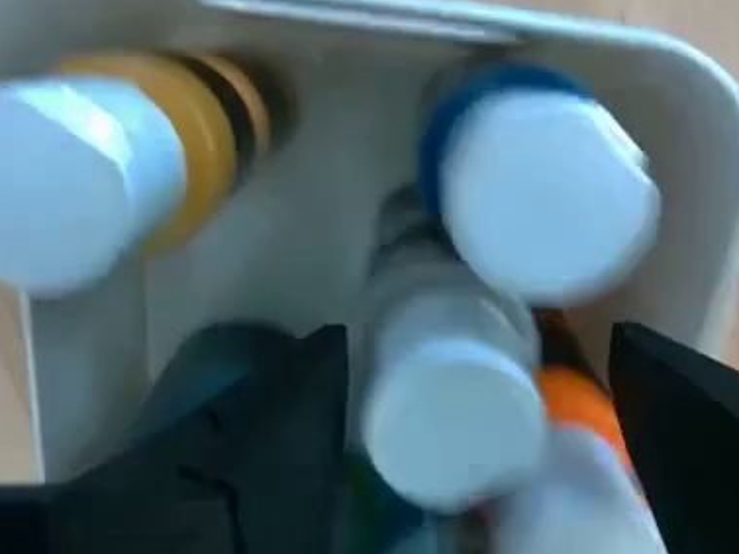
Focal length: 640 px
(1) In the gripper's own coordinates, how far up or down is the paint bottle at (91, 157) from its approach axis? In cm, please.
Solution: Should be 3.8 cm up.
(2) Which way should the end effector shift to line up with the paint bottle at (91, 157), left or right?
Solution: Left!
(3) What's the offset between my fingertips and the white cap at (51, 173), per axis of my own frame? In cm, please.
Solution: You'd move 5.9 cm to the left, 3.6 cm up and 1.7 cm back.
